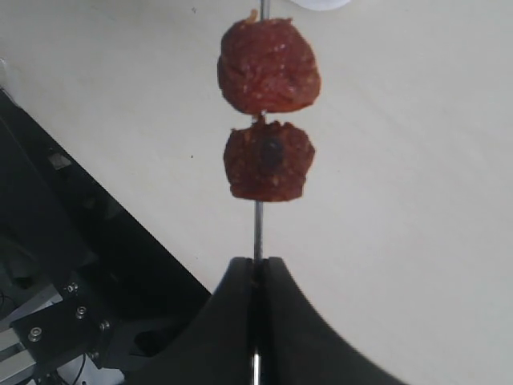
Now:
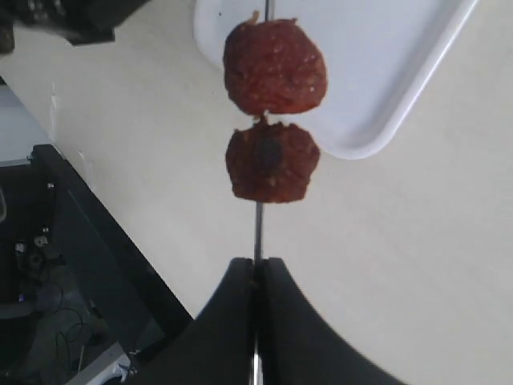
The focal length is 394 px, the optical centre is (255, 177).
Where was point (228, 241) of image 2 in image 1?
[184, 134]
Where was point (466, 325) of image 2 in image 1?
[438, 171]
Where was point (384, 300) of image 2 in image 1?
[354, 163]
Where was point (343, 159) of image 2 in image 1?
[316, 17]
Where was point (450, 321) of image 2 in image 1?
[421, 170]
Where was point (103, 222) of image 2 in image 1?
[31, 141]
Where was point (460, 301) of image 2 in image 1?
[432, 148]
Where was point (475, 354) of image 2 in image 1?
[445, 199]
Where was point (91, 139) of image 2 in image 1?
[16, 42]
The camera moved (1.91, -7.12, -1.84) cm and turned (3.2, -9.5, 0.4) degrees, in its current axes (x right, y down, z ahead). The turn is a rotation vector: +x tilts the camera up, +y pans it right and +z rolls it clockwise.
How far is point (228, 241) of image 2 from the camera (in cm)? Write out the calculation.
In image 1: (184, 134)
Lens distortion: small
With the camera's turn undone = (184, 134) rotated by (-3.2, 9.5, -0.4) degrees = (250, 157)
Shift in y = 157 - 241 = -84 px
Pixels from centre = 157 - 177 = -20 px
Depth = (focal length * move down - pixels from centre * move ahead) / shift = (394 * (-7.12) - (-20) * (-1.84)) / (-84) = (-2805.28 - 36.8) / (-84) = -2842.08 / (-84) = 33.8 cm
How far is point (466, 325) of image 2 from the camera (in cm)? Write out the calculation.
In image 1: (438, 171)
Lens distortion: small
With the camera's turn undone = (438, 171) rotated by (-3.2, 9.5, -0.4) degrees = (525, 192)
Shift in y = 192 - 325 = -133 px
Pixels from centre = 192 - 177 = 15 px
Depth = (focal length * move down - pixels from centre * move ahead) / shift = (394 * (-7.12) - 15 * (-1.84)) / (-133) = (-2805.28 - (-27.6)) / (-133) = -2777.68 / (-133) = 20.9 cm
